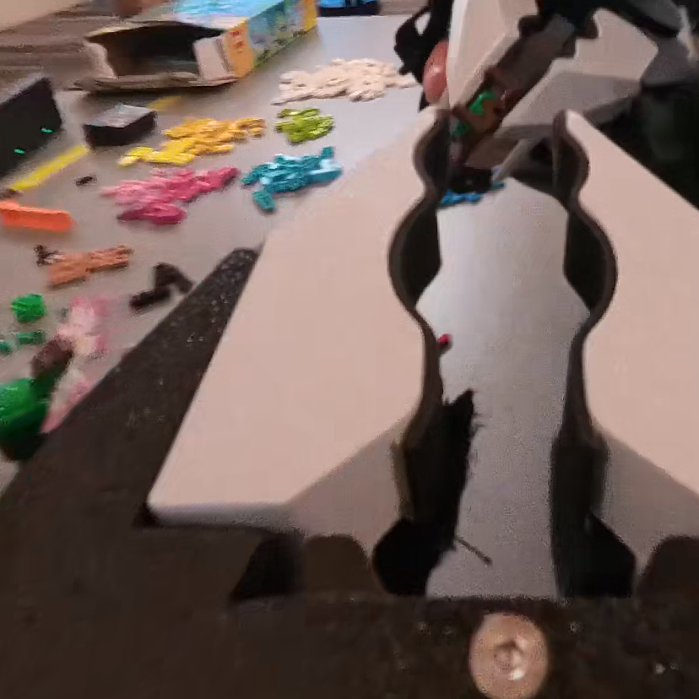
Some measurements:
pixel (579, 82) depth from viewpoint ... 16cm
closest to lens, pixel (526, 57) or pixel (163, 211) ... pixel (526, 57)
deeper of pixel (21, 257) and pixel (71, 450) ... pixel (21, 257)
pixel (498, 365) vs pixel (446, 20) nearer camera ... pixel (446, 20)
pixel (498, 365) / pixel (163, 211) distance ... 31cm
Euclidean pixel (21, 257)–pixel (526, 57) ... 47cm
